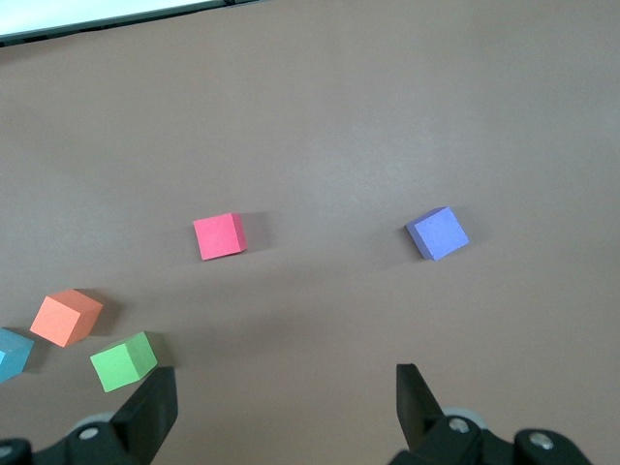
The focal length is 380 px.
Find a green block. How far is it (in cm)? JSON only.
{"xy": [126, 360], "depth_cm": 56.0}
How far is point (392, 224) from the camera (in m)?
0.61
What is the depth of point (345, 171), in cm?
60.6
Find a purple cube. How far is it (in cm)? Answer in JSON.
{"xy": [438, 234], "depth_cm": 54.7}
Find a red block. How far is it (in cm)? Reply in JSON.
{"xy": [220, 234], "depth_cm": 55.1}
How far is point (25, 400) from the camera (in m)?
0.63
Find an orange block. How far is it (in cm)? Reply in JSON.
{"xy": [68, 314], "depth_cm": 55.9}
